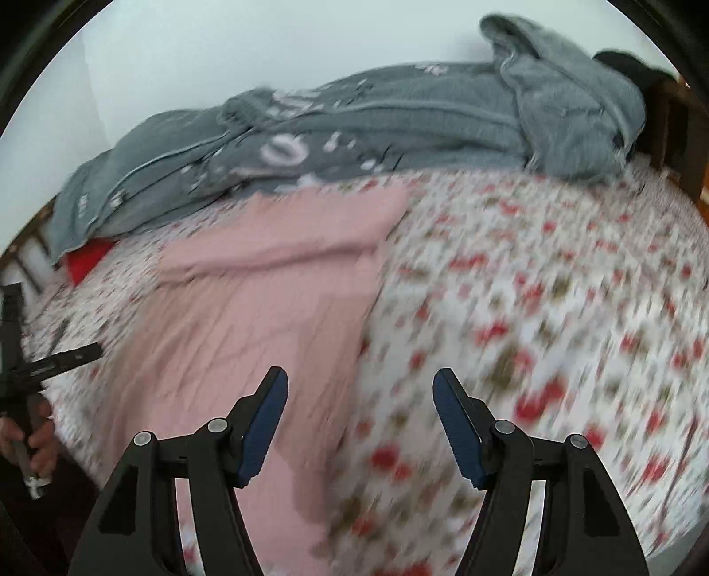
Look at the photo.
(1) Depth check: is pixel (333, 381) in front of pixel (163, 335) from the camera's point of view? Write 1 for yes and 0 for no.
Solution: 1
(2) Where along the depth axis is pixel (272, 81), counting from the camera, in centimeters? Reply in plain English.
Solution: Pixel (272, 81) sits about 59.4 cm away.
(3) Which one is deeper in the image, pixel (256, 281) or pixel (497, 307)? Reply in plain English.
Solution: Pixel (256, 281).
(4) Find the distance between pixel (163, 335) and pixel (256, 281). I need it in centimeters. Reply in plain English.
Solution: It's about 13.9 cm.
(5) From where this photo was taken, how far away is pixel (340, 177), in centimeters? Reply in plain English.
Solution: 47.5 cm or so.
(6) What distance separates pixel (324, 145) from the camera, in centimeters? Reply in plain English.
Solution: It's 44.7 cm away.
(7) what is distance between pixel (272, 81) and pixel (340, 177)
I need it in centimeters. Reply in plain English.
Solution: Somewhere around 50.6 cm.
